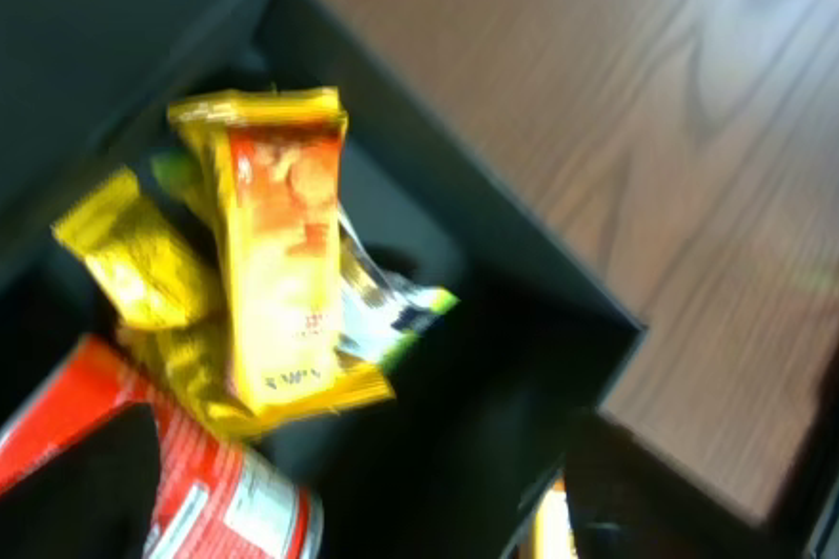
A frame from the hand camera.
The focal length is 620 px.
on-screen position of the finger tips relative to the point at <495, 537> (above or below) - above
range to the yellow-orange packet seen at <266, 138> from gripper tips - 0.125 metres
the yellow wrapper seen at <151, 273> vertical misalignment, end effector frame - 0.034 metres down
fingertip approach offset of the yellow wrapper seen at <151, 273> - 0.103 metres
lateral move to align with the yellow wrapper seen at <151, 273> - 0.067 metres to the left
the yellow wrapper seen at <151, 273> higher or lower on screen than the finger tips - higher
